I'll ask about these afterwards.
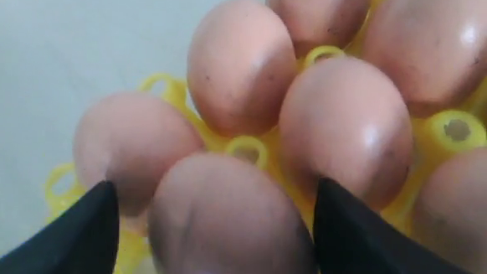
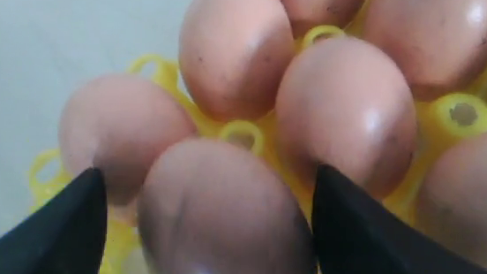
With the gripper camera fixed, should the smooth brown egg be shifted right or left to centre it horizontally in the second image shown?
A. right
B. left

B

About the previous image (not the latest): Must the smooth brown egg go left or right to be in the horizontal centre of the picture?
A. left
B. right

A

